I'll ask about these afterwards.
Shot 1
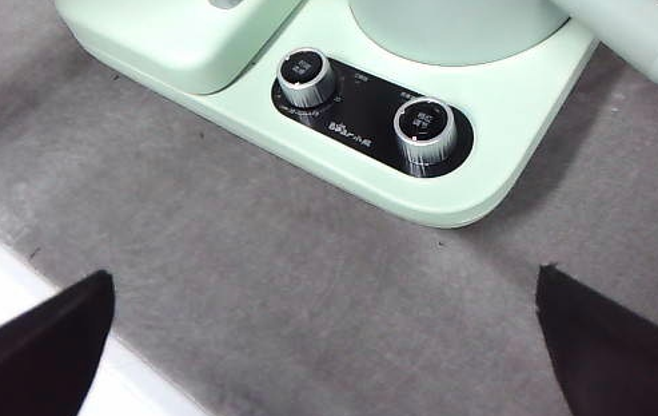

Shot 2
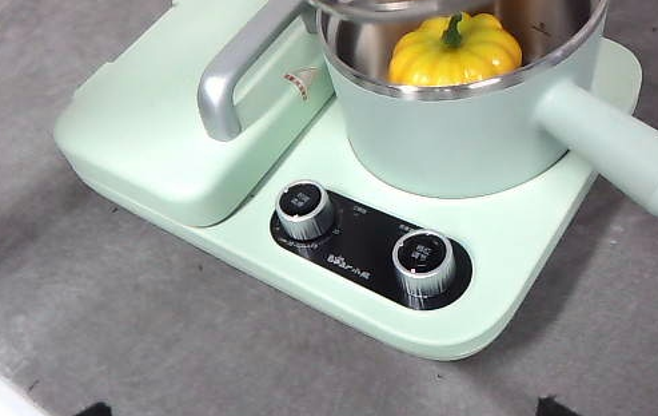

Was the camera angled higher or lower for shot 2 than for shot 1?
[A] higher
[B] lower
A
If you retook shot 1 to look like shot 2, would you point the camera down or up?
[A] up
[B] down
A
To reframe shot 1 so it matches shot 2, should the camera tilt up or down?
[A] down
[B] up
B
